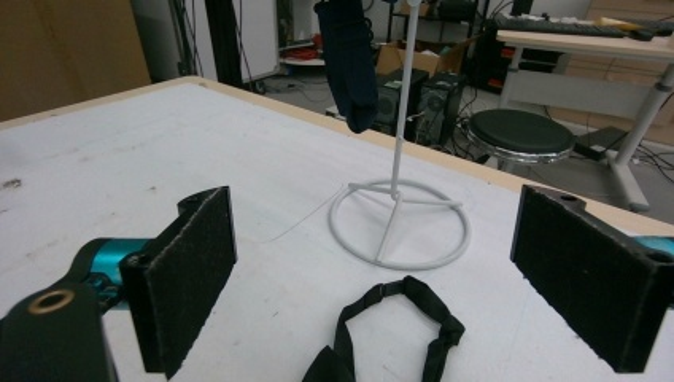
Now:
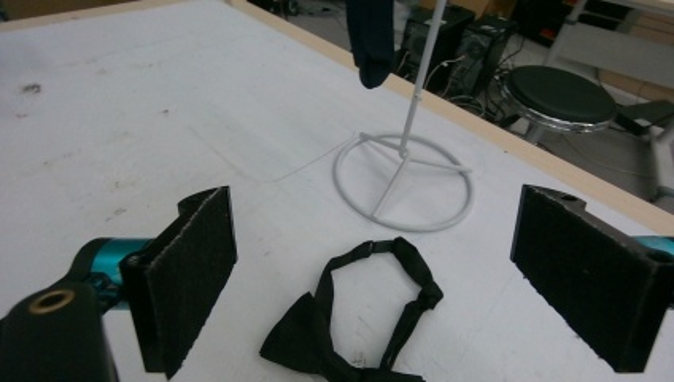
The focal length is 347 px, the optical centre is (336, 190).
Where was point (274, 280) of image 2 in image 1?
[287, 341]
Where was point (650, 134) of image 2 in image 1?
[608, 157]
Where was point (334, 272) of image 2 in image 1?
[349, 323]
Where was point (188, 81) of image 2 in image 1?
[172, 158]
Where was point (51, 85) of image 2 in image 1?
[33, 177]
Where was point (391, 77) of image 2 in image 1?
[368, 131]
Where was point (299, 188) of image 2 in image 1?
[298, 244]
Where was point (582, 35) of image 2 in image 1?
[526, 80]
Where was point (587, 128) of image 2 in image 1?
[552, 157]
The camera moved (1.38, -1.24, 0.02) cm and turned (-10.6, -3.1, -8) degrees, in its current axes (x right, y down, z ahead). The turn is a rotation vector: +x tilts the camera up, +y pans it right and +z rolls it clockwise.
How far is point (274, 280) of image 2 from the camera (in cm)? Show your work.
Match in image 1: (287, 341)
Lens distortion: small
With the camera's turn undone = (287, 341) rotated by (10.6, 3.1, 8) degrees = (293, 263)
Disparity in x = 293 − 274 = 19 px
Pixels from centre = 293 − 336 = -43 px
Depth = (focal length × move right − pixels from centre × move ahead) / disparity = (347 × 1.38 − (-43) × 0.02) / 19 = (478.86 − (-0.86)) / 19 = 479.72 / 19 = 25.2 cm
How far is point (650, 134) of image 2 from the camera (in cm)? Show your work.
Match in image 1: (608, 157)
Lens distortion: small
With the camera's turn undone = (608, 157) rotated by (10.6, 3.1, 8) degrees = (654, 131)
Disparity in x = 654 − 650 = 4 px, too small to triangulate
Depth ≈ 160.9 cm
